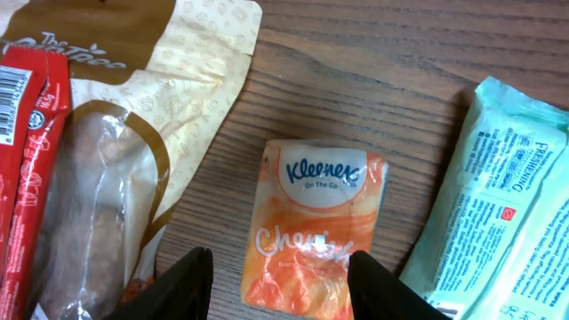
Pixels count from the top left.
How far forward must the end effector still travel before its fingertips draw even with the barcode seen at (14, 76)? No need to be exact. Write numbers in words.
two inches
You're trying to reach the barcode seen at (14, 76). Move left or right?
left
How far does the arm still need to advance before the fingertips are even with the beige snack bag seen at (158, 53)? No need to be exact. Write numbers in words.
three inches
